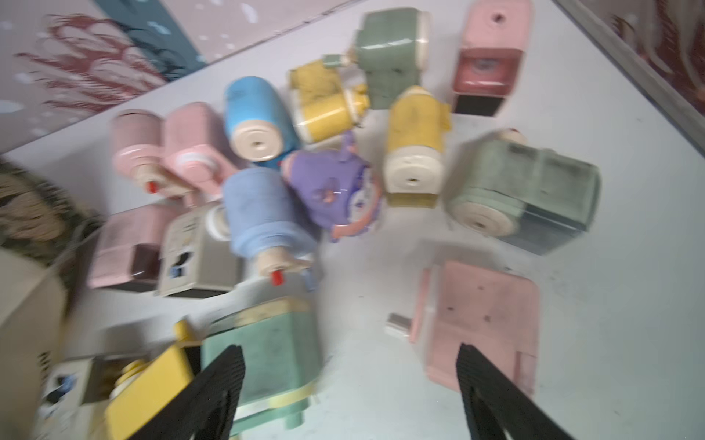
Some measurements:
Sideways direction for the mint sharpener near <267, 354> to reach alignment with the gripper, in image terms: right.
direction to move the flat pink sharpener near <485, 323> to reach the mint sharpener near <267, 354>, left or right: left
